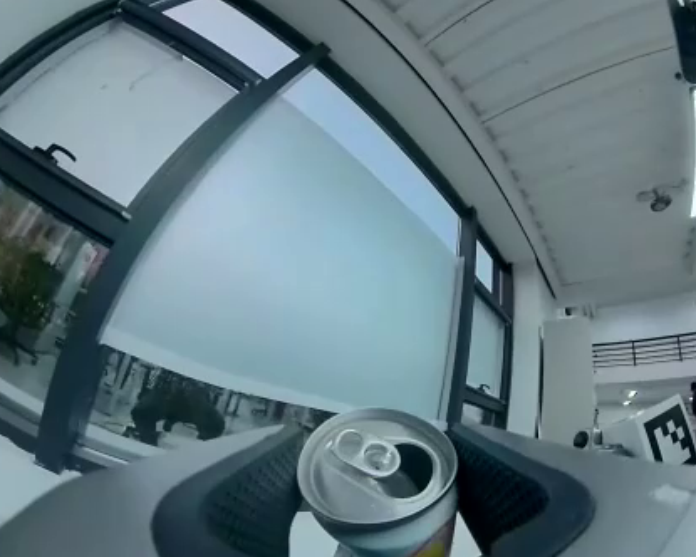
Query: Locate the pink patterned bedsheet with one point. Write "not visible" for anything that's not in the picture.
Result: not visible
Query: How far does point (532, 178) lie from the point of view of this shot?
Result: ~1.88m.
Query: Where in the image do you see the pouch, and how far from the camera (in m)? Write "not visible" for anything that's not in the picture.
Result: not visible
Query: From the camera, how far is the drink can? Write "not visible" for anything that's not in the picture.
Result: ~0.05m.
